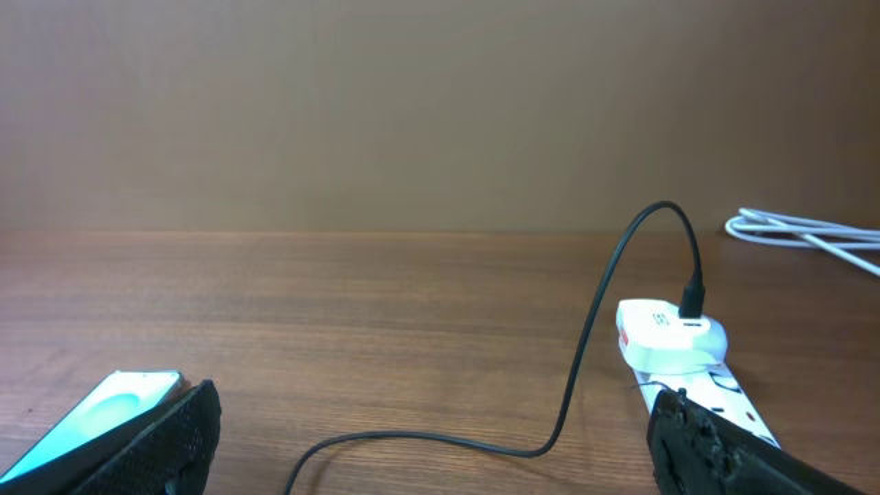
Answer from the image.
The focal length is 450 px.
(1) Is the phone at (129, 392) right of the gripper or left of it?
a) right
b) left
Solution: b
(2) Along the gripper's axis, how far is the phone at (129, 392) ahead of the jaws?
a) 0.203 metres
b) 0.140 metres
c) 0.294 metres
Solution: a
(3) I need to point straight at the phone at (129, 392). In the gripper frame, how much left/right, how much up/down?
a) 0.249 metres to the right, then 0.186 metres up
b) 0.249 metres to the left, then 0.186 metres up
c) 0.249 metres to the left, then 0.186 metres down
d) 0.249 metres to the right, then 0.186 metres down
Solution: c
